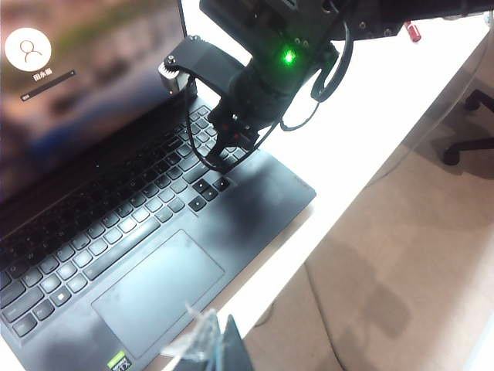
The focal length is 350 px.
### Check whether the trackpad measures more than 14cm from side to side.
no

